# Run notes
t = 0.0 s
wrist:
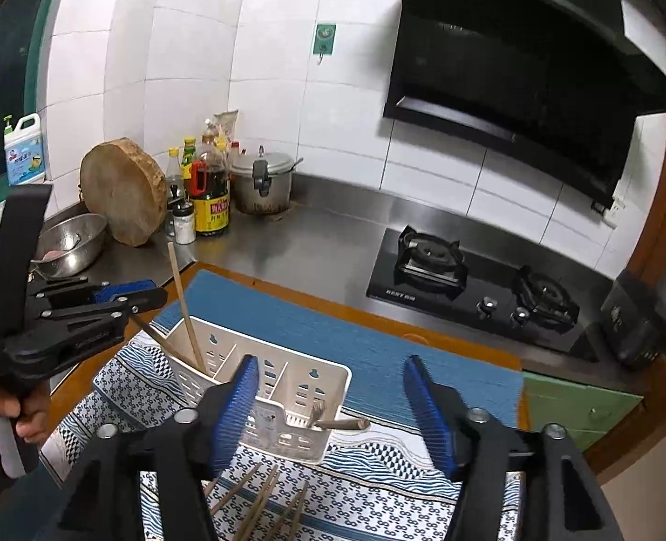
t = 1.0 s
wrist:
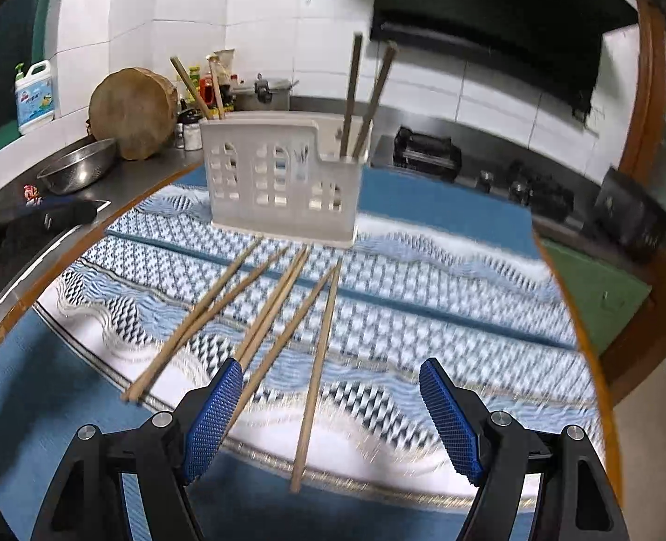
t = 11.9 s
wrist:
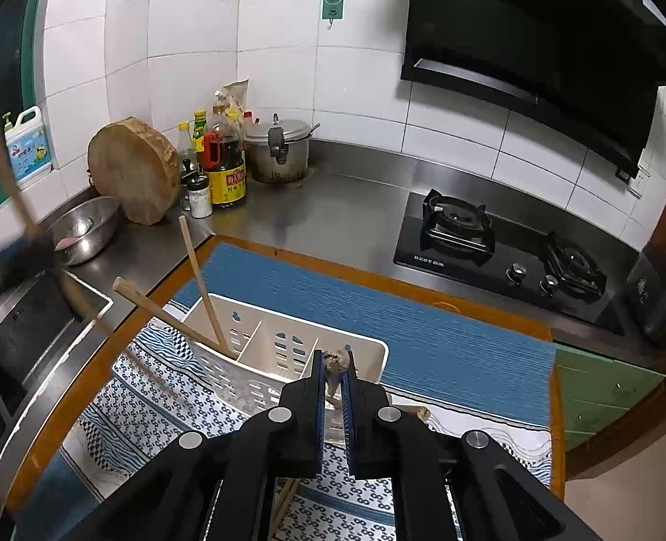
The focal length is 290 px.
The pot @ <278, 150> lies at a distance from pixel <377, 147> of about 39 centimeters.
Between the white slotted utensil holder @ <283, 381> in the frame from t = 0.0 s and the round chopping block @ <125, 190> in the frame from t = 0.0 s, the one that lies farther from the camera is the round chopping block.
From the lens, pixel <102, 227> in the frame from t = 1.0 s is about 38 centimeters away.
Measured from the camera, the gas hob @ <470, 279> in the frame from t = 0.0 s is 80 centimeters away.
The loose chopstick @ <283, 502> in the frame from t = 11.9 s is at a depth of 24 centimeters.
